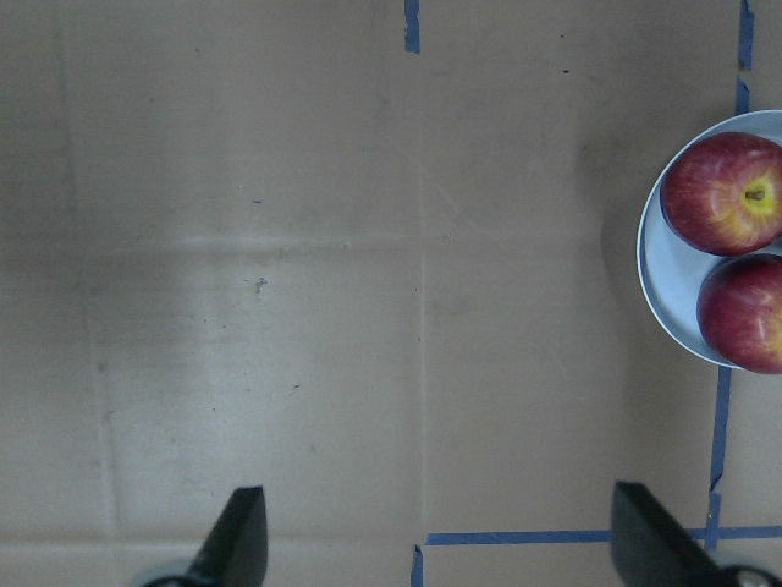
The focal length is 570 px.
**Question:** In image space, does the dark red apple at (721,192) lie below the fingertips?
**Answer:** no

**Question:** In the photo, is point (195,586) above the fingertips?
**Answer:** no

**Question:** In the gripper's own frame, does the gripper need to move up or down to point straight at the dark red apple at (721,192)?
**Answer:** up

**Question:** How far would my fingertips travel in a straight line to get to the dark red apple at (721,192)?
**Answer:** around 28.6 cm

